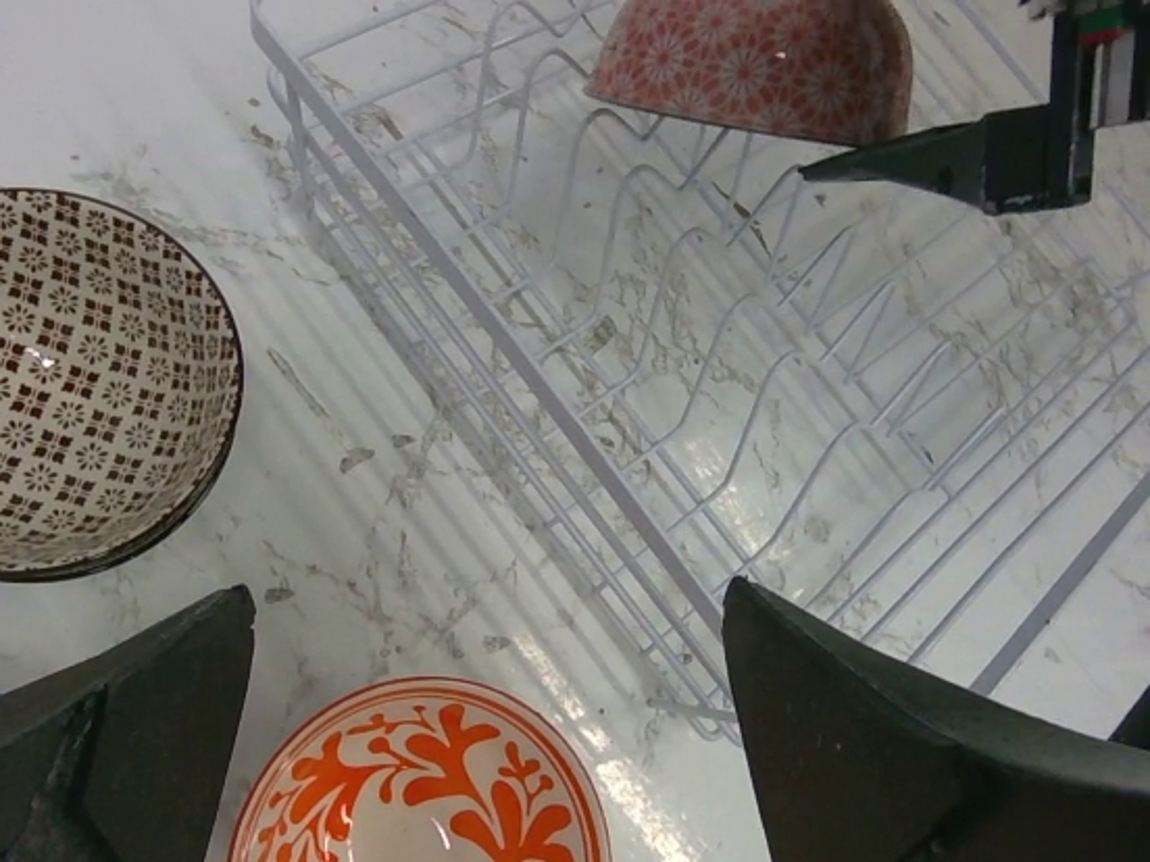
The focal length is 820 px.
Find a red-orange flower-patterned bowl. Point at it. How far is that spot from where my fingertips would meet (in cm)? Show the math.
Where the fingertips would meet: pixel (486, 604), depth ≈ 14.9 cm
Red-orange flower-patterned bowl: pixel (421, 848), depth ≈ 28.0 cm
Ahead = object depth − fingertip depth = 28.0 − 14.9 = 13.1 cm
Right of the fingertips ≈ -2.4 cm
Down from the fingertips ≈ 10.1 cm
Total distance = √(ahead² + right² + down²) = √(13.1² + (-2.4)² + 10.1²) = 16.7 cm
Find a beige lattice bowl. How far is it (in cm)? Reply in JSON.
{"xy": [32, 359], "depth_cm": 27.4}
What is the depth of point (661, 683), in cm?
33.5
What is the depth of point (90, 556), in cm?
21.9
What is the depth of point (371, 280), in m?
0.35
